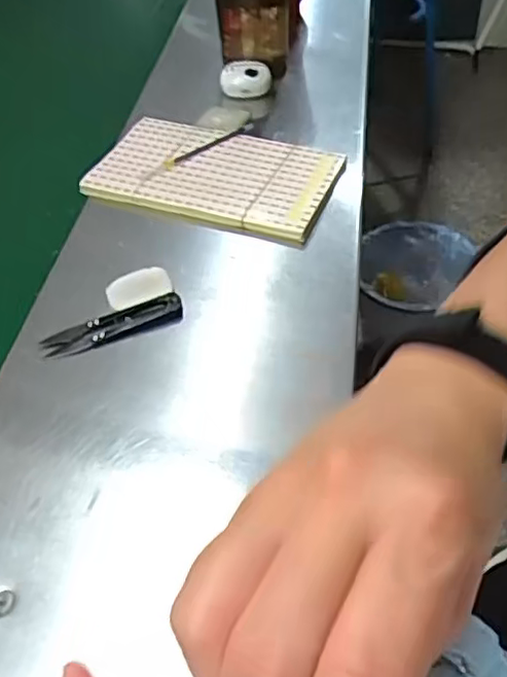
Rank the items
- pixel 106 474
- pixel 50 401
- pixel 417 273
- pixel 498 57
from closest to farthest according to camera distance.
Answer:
pixel 106 474, pixel 50 401, pixel 417 273, pixel 498 57

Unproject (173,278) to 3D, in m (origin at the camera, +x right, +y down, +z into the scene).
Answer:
(-0.061, -0.045, 0.487)

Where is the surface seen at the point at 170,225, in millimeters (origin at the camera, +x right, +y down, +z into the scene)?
(-70, -95, 543)

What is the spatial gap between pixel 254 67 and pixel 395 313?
597 millimetres

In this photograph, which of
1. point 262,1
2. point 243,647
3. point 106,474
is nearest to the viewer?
point 243,647

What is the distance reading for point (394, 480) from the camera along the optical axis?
0.145 m

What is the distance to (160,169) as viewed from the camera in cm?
57.5

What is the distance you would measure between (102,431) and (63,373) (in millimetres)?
58

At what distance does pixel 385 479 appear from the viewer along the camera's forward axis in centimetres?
14.5

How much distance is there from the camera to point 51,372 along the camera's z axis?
1.422ft

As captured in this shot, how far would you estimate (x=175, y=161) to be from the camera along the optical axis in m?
0.582

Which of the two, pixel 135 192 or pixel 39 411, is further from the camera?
pixel 135 192

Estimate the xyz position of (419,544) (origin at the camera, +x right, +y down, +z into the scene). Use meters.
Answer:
(0.036, 0.045, 0.135)

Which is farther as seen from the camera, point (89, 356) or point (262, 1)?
point (262, 1)

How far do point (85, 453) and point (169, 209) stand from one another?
241 mm

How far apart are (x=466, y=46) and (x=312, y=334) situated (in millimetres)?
2265

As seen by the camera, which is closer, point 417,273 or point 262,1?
point 262,1

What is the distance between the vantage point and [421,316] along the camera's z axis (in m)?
1.143

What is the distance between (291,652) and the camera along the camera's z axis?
12.8 cm

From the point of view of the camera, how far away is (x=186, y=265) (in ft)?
1.645

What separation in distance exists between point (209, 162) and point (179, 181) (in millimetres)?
37

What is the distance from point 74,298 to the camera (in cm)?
48.6
